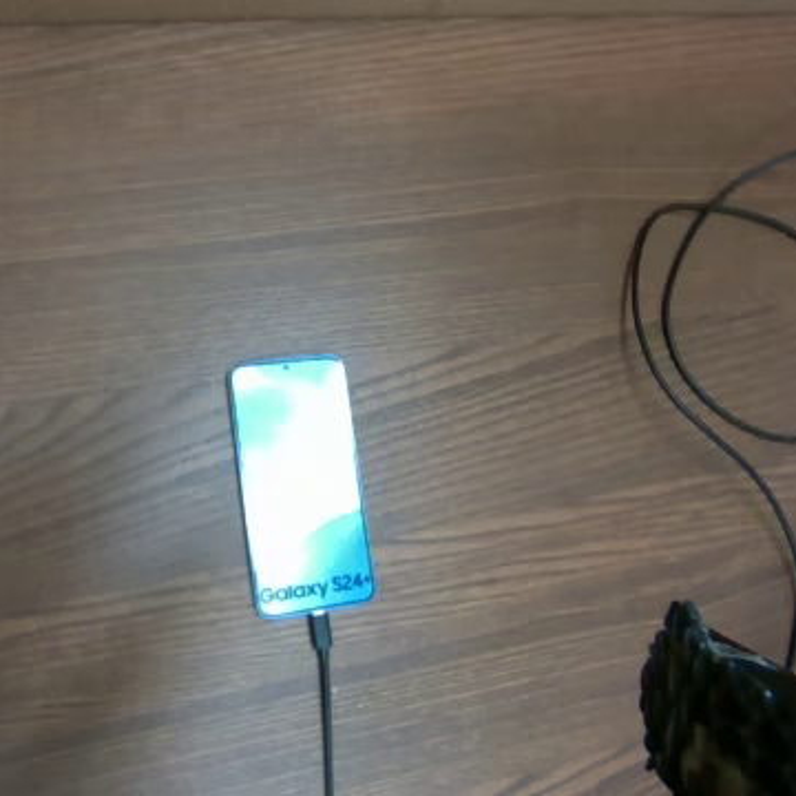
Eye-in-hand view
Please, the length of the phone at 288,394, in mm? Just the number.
158
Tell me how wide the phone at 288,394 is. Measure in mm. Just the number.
74
